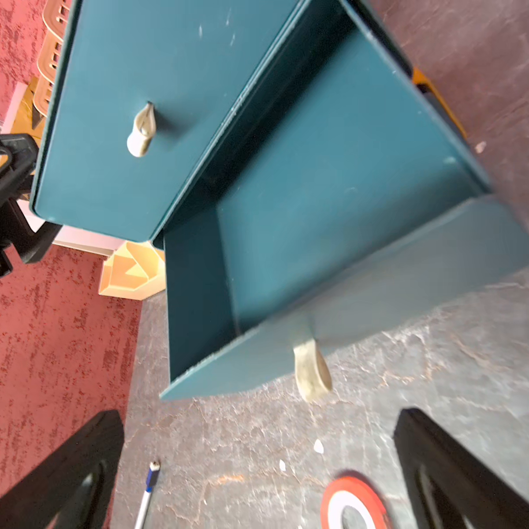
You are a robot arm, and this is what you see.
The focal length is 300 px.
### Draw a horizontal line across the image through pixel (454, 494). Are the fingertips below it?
No

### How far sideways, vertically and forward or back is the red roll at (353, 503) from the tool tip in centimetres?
Right by 6.9 cm, then down by 14.9 cm, then forward by 5.3 cm

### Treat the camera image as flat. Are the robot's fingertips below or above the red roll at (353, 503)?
Above

